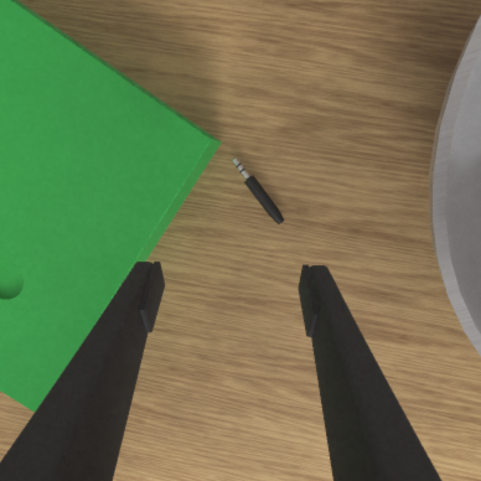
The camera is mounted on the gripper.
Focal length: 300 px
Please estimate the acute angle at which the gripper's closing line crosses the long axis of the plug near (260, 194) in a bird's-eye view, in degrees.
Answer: 52
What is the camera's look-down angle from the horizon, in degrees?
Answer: 73
